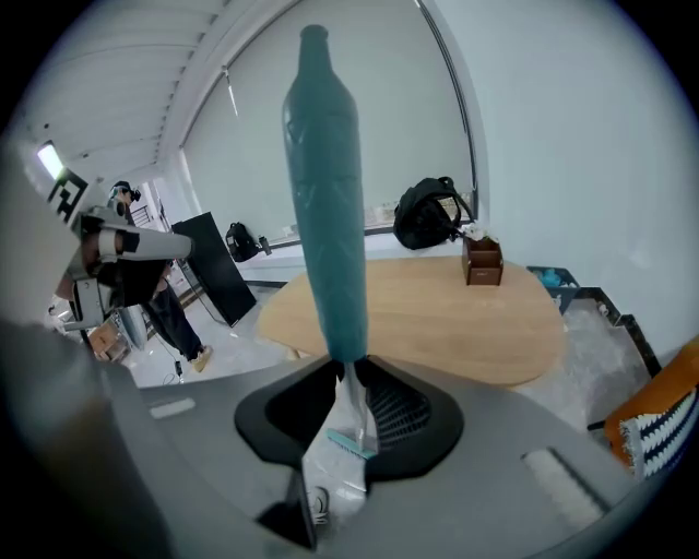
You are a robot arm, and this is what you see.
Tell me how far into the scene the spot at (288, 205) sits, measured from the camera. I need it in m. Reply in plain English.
Approximately 1.39m.
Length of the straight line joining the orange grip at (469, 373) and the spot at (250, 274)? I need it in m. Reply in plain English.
I can't see the orange grip here.
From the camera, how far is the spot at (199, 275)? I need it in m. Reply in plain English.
It's about 1.12m away.
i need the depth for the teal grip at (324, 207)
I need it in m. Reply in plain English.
I'd say 0.06m.
